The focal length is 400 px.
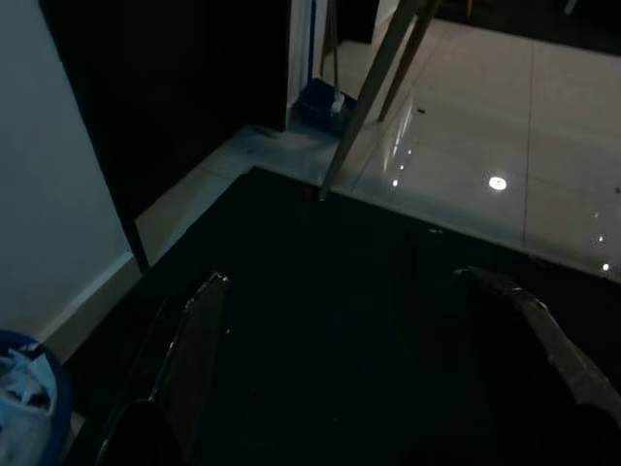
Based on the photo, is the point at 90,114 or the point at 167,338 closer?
the point at 167,338

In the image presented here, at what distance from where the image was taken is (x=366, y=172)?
1394mm

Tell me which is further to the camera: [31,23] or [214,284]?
[31,23]

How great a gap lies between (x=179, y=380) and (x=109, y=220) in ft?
2.925

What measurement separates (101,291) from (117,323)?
0.084 metres

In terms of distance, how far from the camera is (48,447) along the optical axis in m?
0.502

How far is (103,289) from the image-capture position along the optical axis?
89.4 cm

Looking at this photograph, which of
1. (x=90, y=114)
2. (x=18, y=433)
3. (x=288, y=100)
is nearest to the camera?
(x=18, y=433)

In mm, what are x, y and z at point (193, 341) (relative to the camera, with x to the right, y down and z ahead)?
(-25, 22, 81)

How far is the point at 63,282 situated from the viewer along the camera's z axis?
2.634ft

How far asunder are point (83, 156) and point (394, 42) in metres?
0.731

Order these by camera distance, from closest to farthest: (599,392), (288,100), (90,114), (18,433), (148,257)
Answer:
1. (599,392)
2. (18,433)
3. (90,114)
4. (148,257)
5. (288,100)

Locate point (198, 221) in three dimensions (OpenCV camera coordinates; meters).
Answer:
(-0.335, -0.029, 1.147)

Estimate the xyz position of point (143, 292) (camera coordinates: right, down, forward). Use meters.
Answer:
(-0.420, 0.149, 0.972)

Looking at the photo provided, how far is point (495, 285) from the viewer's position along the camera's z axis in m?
0.091

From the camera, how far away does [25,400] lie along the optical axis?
21.03 inches

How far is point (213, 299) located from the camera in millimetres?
96

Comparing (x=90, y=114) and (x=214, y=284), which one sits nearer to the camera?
(x=214, y=284)

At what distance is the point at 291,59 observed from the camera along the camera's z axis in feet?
4.514

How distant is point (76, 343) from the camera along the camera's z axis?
86.2 cm

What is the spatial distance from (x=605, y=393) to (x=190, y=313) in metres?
0.075

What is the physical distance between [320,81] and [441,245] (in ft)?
2.716
